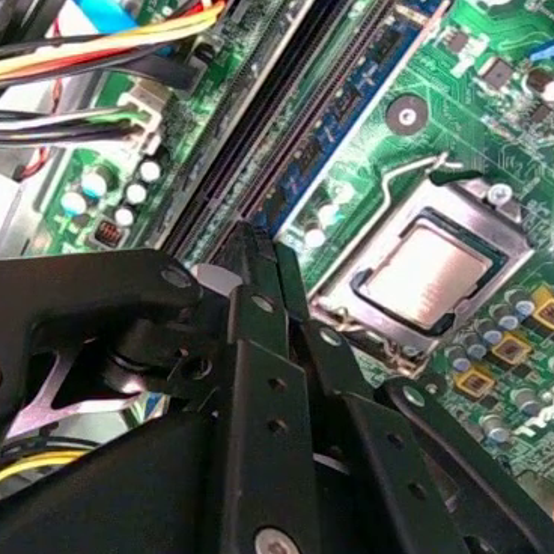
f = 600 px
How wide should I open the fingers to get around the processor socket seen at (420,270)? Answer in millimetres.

62 millimetres

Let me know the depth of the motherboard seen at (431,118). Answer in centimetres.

17.4 centimetres

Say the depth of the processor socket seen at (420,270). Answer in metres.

0.195 metres

